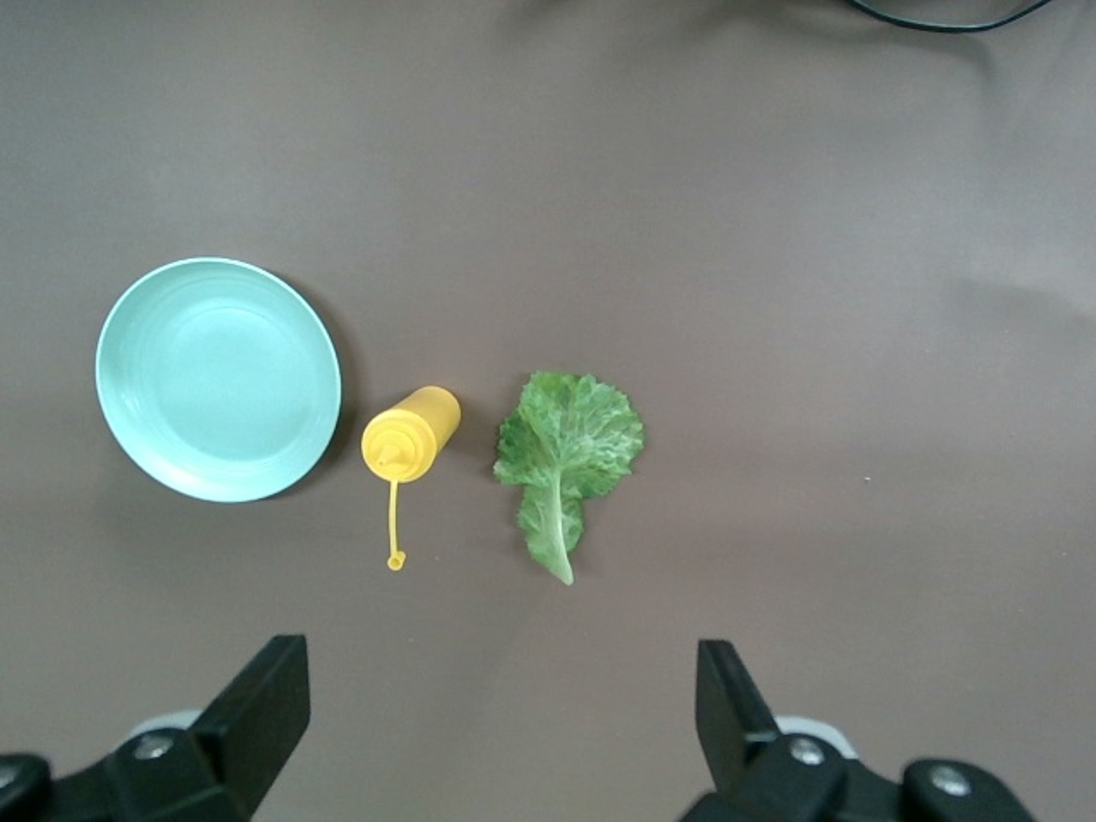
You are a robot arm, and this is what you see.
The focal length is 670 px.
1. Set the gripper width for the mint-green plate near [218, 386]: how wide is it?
19.9 centimetres.
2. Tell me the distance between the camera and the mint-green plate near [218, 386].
55.5 centimetres.
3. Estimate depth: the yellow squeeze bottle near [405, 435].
41.5 centimetres.
